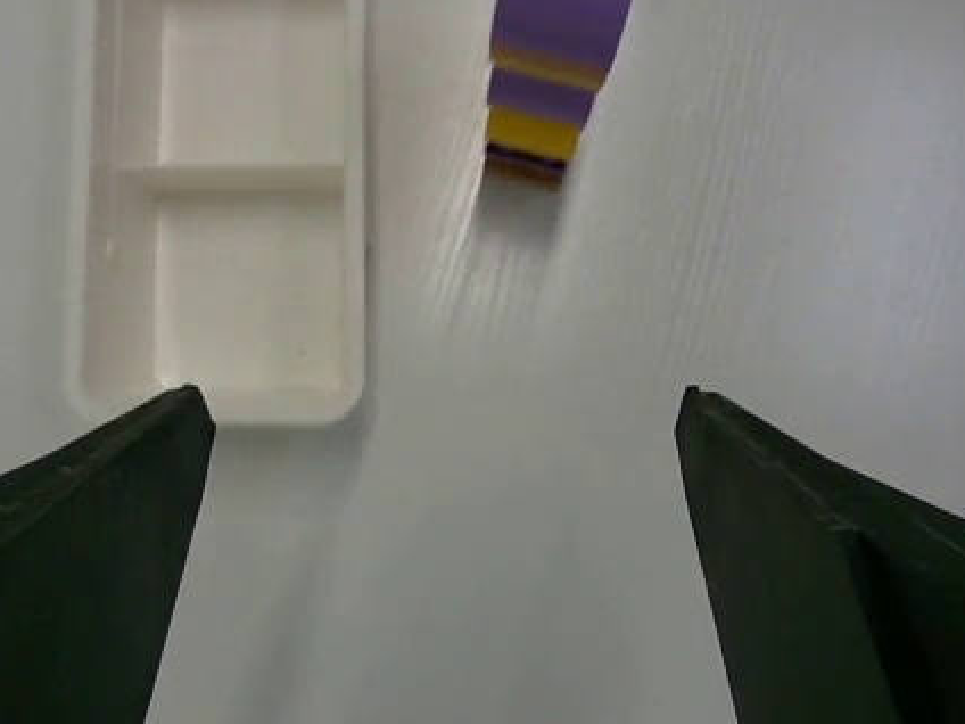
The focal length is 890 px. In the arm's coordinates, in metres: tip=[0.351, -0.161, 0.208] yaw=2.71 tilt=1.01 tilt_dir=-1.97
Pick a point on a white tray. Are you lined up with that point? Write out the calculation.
White tray: at (221, 151)
Spot straight below the gripper: (487, 423)
Error right in the picture ≈ -0.105 m
Error up in the picture ≈ 0.109 m
Picture right, in the arm's axes = (cos(yaw), sin(yaw)) = (cos(2.71), sin(2.71)) = (-0.908, 0.418)
Picture up, in the arm's axes = (-sin(yaw), cos(yaw)) = (-0.418, -0.908)
Move = error right × picture right + error up × picture up = -0.105 × (-0.908, 0.418) + 0.109 × (-0.418, -0.908) = (0.050, -0.143) m
Goal = tip + move = (0.351, -0.161) + (0.050, -0.143) = (0.401, -0.304) m
Length of the move = √(0.050² + (-0.143)²) = 0.151 m
Lined up (within 0.02 m)? 0.151 ≥ 0.02, so no
